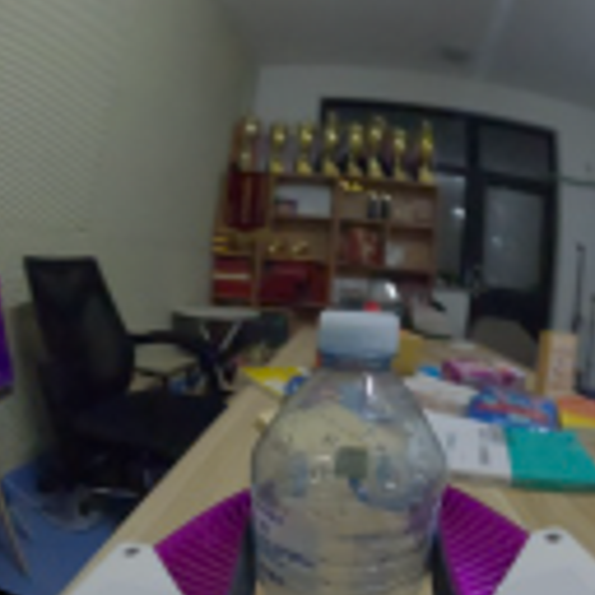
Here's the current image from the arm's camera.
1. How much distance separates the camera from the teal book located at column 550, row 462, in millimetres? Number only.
430
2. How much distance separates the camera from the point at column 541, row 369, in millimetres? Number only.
811
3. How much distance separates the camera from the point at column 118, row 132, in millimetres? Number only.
1828
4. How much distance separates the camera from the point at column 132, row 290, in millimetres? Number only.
2248
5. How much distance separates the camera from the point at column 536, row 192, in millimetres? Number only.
3329
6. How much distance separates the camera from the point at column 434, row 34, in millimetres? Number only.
2676
